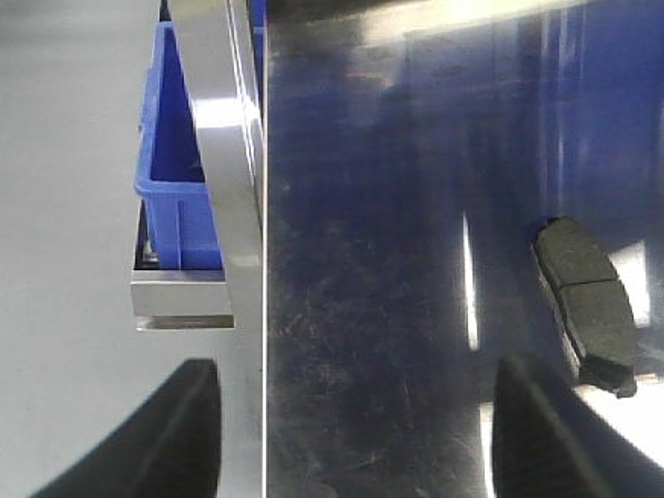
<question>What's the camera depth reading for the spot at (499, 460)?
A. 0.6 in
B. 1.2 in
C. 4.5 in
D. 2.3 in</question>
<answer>C. 4.5 in</answer>
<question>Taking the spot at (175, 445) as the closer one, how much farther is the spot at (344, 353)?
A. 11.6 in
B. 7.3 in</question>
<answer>A. 11.6 in</answer>
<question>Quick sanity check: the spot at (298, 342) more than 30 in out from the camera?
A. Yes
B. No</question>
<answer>B. No</answer>
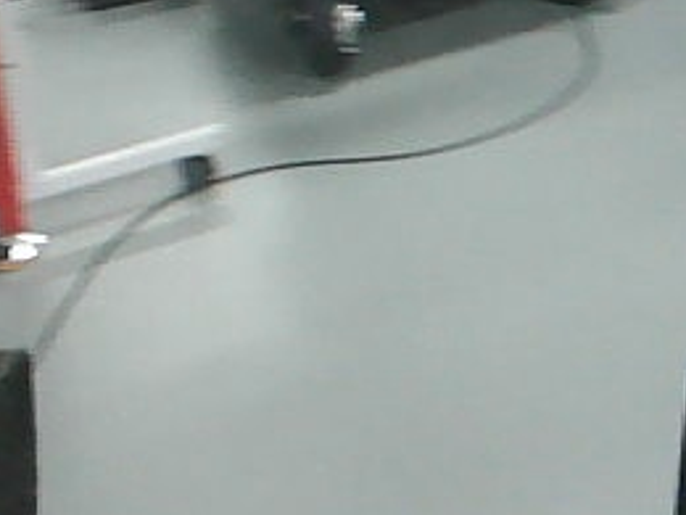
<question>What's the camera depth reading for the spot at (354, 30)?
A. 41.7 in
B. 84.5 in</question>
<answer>B. 84.5 in</answer>
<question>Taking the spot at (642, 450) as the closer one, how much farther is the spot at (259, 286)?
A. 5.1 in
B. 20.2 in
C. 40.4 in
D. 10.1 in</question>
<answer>D. 10.1 in</answer>
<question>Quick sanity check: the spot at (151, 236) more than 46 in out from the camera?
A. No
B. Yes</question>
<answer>B. Yes</answer>
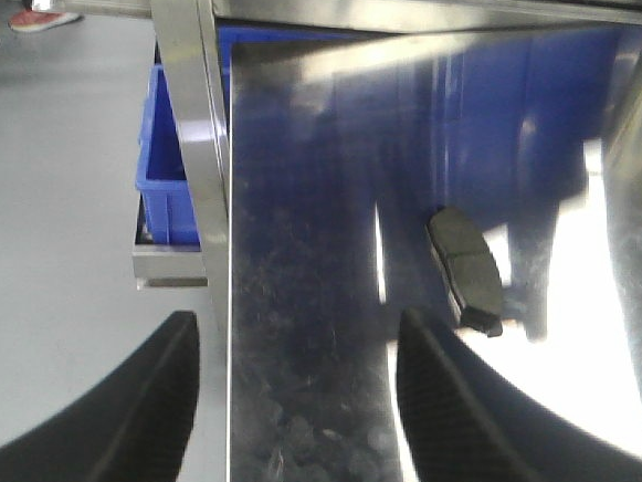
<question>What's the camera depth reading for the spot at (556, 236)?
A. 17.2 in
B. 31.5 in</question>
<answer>A. 17.2 in</answer>
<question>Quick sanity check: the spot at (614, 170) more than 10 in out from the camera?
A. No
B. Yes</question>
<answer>B. Yes</answer>
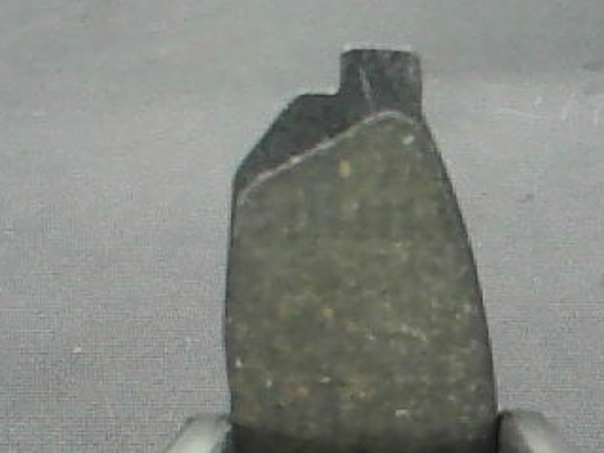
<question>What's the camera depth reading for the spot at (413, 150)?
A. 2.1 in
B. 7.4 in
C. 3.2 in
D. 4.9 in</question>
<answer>D. 4.9 in</answer>
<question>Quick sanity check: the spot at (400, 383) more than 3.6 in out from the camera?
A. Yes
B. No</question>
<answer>A. Yes</answer>
